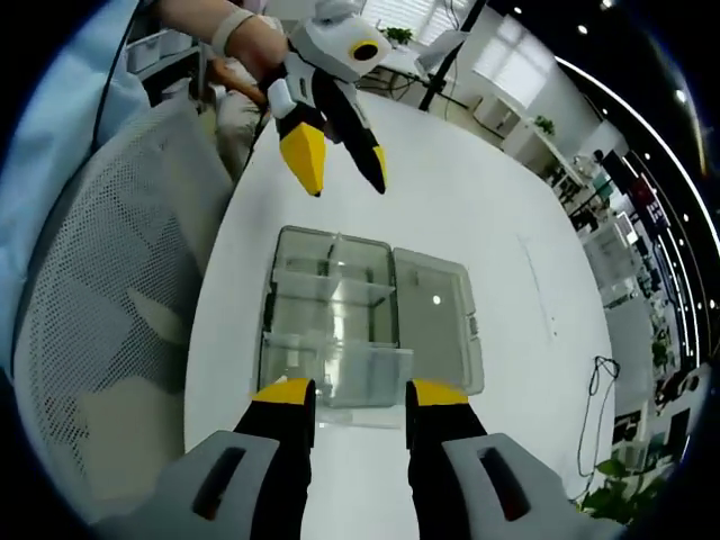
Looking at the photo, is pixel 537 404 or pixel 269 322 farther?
pixel 537 404

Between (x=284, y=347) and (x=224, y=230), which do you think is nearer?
(x=284, y=347)

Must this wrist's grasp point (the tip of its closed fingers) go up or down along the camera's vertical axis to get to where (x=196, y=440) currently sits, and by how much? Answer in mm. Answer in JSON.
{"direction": "down", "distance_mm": 93}

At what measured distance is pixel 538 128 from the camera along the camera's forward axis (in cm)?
244.1

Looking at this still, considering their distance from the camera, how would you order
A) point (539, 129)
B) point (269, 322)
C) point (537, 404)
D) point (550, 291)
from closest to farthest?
1. point (269, 322)
2. point (537, 404)
3. point (550, 291)
4. point (539, 129)

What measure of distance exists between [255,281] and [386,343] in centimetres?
14.6

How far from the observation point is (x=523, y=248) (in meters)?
0.438

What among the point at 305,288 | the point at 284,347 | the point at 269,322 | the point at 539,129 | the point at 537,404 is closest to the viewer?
the point at 269,322

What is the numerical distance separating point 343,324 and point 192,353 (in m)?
0.160

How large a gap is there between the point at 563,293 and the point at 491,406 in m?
0.404

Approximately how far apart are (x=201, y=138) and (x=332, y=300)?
9.77 inches

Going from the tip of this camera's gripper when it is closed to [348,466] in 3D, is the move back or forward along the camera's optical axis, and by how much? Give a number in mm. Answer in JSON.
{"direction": "forward", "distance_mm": 50}

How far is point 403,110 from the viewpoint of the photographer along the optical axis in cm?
57.6

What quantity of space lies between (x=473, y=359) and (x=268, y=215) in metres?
0.300

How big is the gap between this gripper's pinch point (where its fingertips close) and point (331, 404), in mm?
70

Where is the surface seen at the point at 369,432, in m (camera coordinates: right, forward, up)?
(0.009, 0.199, -0.157)

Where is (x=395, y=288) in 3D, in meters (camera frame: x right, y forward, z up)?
(0.034, 0.232, -0.013)

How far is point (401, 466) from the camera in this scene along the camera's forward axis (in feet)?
0.615

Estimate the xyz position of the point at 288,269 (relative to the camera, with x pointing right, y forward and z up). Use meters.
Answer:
(-0.079, 0.251, 0.006)

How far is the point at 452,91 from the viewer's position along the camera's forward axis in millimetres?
3299

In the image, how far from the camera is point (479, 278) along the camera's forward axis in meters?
0.342

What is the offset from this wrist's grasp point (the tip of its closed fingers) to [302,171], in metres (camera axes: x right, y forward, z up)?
(-0.039, 0.003, 0.123)

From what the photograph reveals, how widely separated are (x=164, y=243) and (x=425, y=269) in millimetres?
309

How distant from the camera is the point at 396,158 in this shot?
0.420 m

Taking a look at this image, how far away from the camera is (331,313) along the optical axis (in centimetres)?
24.4

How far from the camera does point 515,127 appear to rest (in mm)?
2597

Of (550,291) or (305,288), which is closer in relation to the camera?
(305,288)
